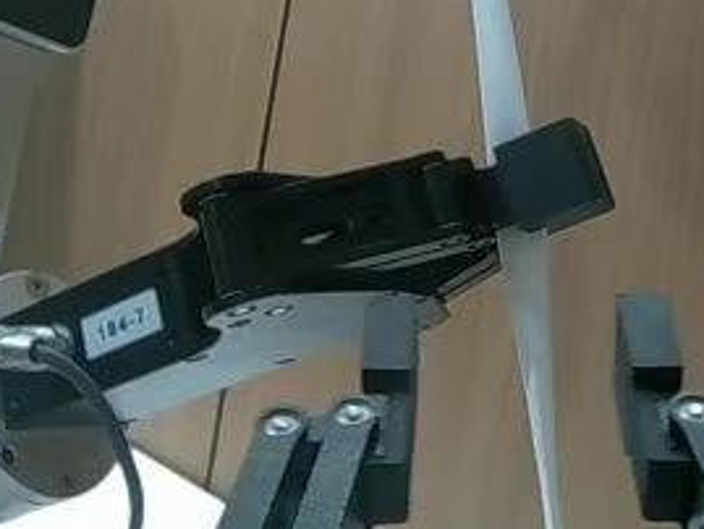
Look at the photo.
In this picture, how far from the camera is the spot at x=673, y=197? 50.1 cm or so.
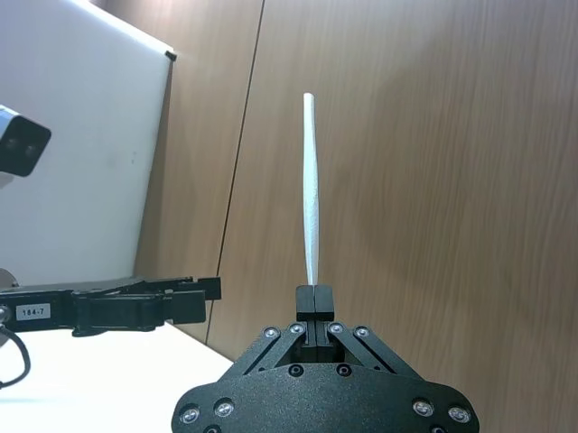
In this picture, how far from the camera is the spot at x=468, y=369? 39.8 cm or so.
